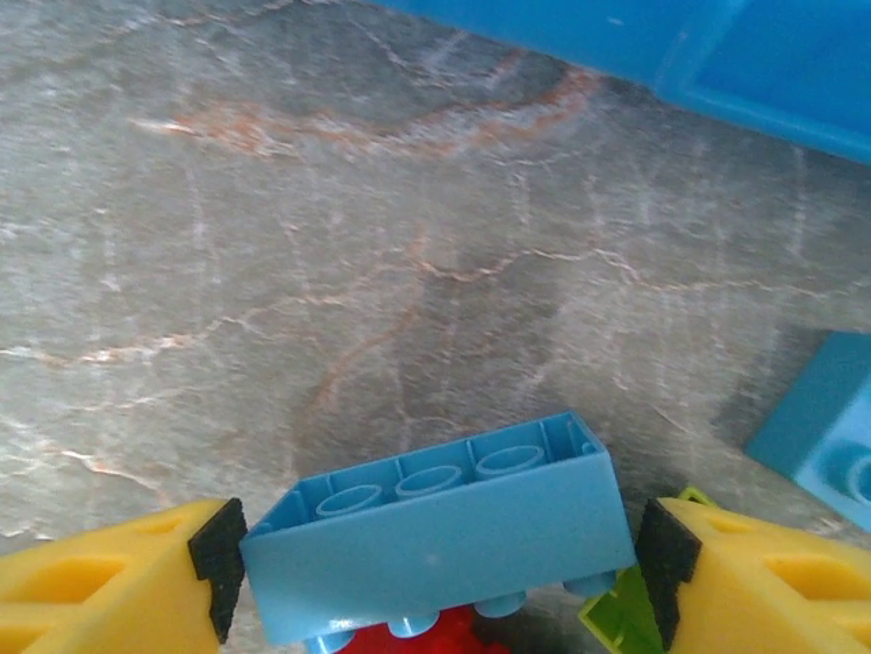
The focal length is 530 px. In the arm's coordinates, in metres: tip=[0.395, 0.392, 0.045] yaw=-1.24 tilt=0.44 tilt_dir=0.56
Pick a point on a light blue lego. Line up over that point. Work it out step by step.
Light blue lego: at (436, 551)
Spot straight below the gripper: (443, 522)
Gap right in the image ≈ 0.000 m
Gap up in the image ≈ -0.001 m
Image right, in the arm's axes = (cos(yaw), sin(yaw)) = (cos(-1.24), sin(-1.24)) = (0.325, -0.946)
Image up, in the arm's axes = (-sin(yaw), cos(yaw)) = (0.946, 0.325)
Move = gap right * image right + gap up * image up = 0.000 * (0.325, -0.946) + (-0.001) * (0.946, 0.325) = (-0.001, 0.000) m
Target = tip + move = (0.395, 0.392) + (-0.001, 0.000) = (0.394, 0.392) m
Distance to move = sqrt((-0.001)^2 + 0.000^2) = 0.001 m
Lined up before the move (within 0.02 m)? 0.001 < 0.02, so yes
